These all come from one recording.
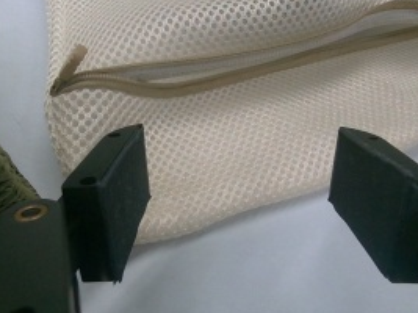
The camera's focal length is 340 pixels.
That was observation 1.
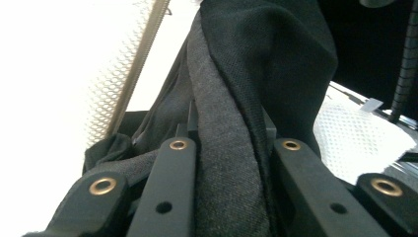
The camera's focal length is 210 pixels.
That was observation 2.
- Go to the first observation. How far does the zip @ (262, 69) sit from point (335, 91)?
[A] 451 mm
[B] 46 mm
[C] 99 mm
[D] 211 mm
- B
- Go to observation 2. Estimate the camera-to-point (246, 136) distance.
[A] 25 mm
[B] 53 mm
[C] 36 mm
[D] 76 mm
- D
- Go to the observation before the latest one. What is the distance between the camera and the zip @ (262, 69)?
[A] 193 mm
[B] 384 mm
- A
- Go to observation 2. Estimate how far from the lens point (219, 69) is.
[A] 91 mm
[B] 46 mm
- A
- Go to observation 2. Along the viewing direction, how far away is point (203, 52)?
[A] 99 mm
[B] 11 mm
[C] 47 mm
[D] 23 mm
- A
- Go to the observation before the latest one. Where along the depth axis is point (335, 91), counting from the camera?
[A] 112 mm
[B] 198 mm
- B
